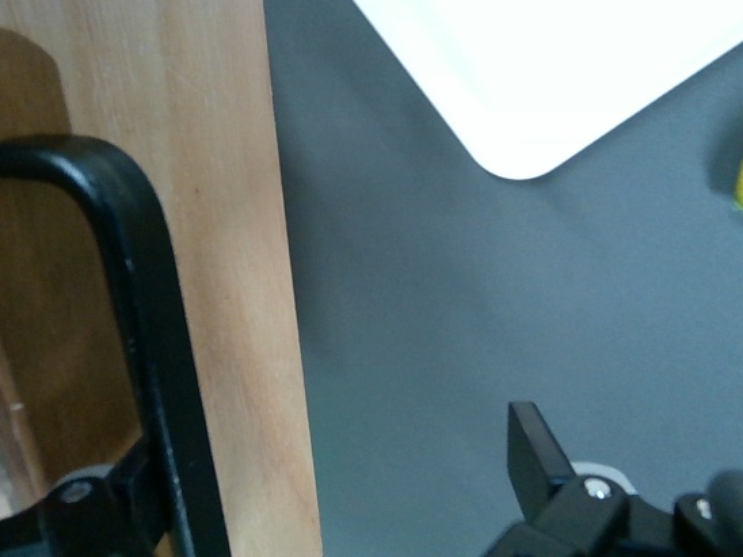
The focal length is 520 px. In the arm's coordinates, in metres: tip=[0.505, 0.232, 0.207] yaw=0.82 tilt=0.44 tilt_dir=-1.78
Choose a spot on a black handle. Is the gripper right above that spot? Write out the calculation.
Black handle: at (147, 300)
Where the gripper would land: (493, 202)
Offset right in the image: about -0.020 m
Offset up in the image: about 0.055 m (measured parallel to the ground, though from here the point appears below the landing spot)
Image right, in the arm's axes = (cos(yaw), sin(yaw)) = (cos(0.82), sin(0.82)) = (0.682, 0.731)
Image up, in the arm's axes = (-sin(yaw), cos(yaw)) = (-0.731, 0.682)
Move = offset right * image right + offset up * image up = -0.020 * (0.682, 0.731) + 0.055 * (-0.731, 0.682) = (-0.054, 0.023) m
New position = tip + move = (0.505, 0.232) + (-0.054, 0.023) = (0.451, 0.255) m
Length of the move = sqrt((-0.054)^2 + 0.023^2) = 0.059 m
Lined up (within 0.02 m)? 0.059 >= 0.02, so no
